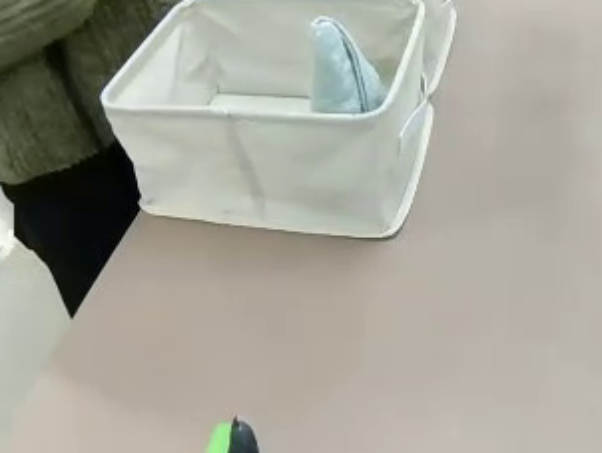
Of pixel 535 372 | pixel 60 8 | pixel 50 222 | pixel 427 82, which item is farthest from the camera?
pixel 50 222

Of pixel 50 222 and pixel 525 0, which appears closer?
pixel 50 222

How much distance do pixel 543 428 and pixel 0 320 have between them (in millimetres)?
1707

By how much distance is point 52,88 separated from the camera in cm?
74.9

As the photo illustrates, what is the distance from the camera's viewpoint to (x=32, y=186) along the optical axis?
837 mm

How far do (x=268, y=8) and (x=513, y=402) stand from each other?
0.49 metres

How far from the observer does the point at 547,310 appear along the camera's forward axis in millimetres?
588

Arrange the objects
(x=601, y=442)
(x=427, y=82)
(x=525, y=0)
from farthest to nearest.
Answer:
(x=525, y=0) → (x=427, y=82) → (x=601, y=442)

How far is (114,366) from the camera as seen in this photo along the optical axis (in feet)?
2.01

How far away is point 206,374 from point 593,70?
57.9cm

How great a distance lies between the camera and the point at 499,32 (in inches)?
35.30

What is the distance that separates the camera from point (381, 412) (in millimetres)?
546

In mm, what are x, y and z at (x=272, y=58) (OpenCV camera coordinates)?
(-35, -194, 822)

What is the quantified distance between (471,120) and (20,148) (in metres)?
0.50

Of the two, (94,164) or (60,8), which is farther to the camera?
(94,164)

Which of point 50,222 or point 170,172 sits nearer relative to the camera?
point 170,172

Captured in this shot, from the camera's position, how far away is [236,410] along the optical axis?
566mm

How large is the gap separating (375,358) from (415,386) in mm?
43

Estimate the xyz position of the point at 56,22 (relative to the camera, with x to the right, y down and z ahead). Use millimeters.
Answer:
(-220, -180, 605)

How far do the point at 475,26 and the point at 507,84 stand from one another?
141mm

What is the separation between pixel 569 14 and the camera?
2.999 feet

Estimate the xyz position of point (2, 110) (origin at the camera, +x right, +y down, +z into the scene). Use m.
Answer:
(-0.321, -0.122, 0.726)

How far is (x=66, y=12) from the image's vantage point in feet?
1.98
